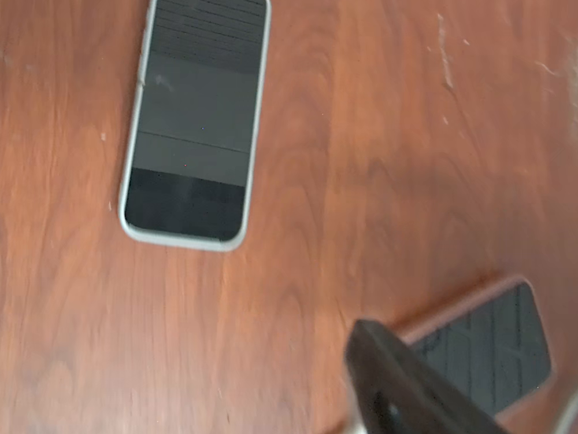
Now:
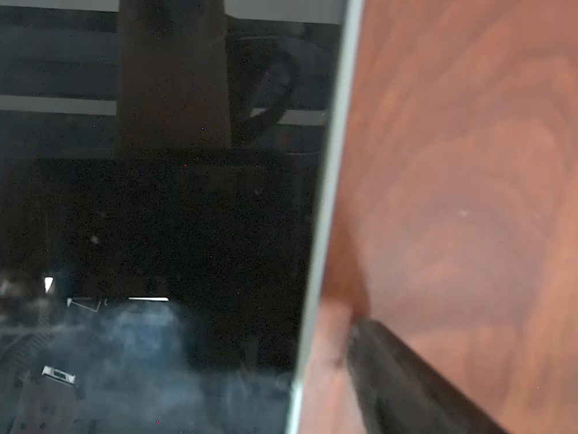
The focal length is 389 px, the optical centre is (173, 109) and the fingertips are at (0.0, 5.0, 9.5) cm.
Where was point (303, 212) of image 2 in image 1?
[255, 79]
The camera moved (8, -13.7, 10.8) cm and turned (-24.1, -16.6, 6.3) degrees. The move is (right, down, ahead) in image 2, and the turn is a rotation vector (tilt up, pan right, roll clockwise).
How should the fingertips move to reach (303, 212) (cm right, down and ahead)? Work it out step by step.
In image 1: (255, 79)
Lens distortion: small
Corrected for the turn = (255, 79) rotated by (24.1, 16.6, -6.3) degrees = (394, -139)
Parallax in y = -139 - 212 = -351 px
Pixels from centre = -139 - 109 = -248 px
Depth = (focal length * move down - pixels from centre * move ahead) / parallax = (389 * (-13.7) - (-248) * 10.8) / (-351) = (-5329.3 - (-2678.4)) / (-351) = -2650.9 / (-351) = 7.6 cm
Right of the camera = (x - centre x) * depth / focal length = (303 - 173) * 7.6 / 389 = 2.5 cm
Down from the camera = (y - centre y) * depth / focal length = (212 - 109) * 7.6 / 389 = 2.0 cm
From the fingertips = (right, down, depth) - fingertips = (2.5, 2.0, 7.6) - (0.0, 5.0, 9.5) = (2.5, -3.0, -1.9) cm
Between the fingers? no
